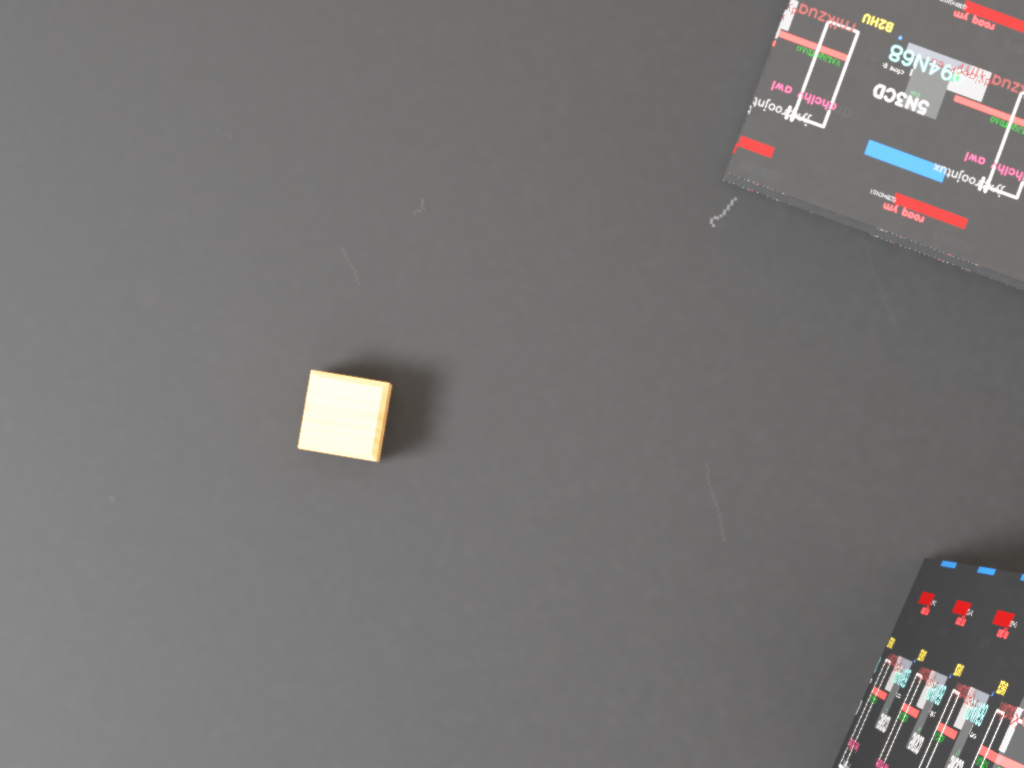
The cube seen at (345, 415) lies at roughly 78 centimeters from the camera.
The distance between the lens and pixel (613, 616) is 80 centimeters.
In this image, the depth of pixel (983, 165) is roughly 78 centimeters.
